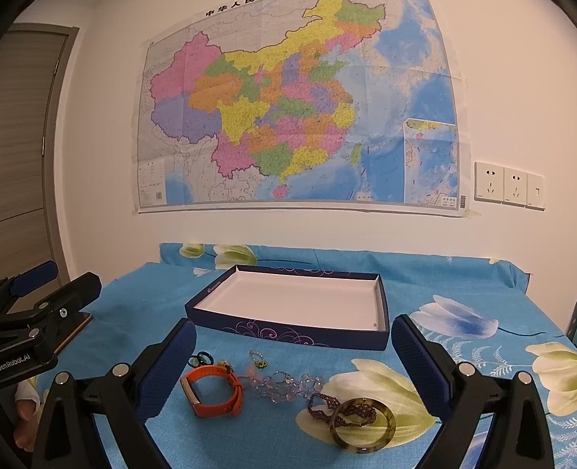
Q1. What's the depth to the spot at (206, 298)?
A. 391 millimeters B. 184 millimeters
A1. A

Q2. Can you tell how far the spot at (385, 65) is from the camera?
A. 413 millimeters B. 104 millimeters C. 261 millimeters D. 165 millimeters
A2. A

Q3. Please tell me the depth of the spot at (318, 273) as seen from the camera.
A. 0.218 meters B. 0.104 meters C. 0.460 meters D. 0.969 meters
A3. C

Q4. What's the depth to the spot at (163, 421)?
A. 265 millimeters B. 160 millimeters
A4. B

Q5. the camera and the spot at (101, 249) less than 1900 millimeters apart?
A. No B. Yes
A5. B

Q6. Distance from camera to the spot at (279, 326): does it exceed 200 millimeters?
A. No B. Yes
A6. B

